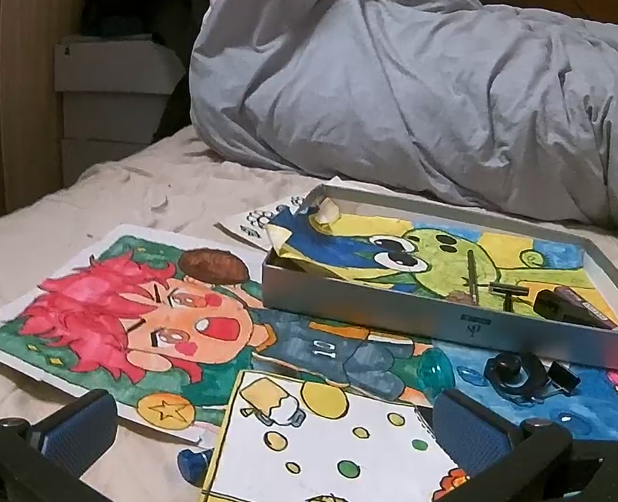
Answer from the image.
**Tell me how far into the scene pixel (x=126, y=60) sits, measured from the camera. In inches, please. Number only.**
40.8

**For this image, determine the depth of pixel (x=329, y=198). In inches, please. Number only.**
23.6

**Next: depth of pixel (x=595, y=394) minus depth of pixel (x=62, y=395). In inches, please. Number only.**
2.7

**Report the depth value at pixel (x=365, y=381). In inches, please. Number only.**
12.6

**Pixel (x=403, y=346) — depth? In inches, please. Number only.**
14.2

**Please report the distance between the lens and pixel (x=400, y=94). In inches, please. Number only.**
29.0

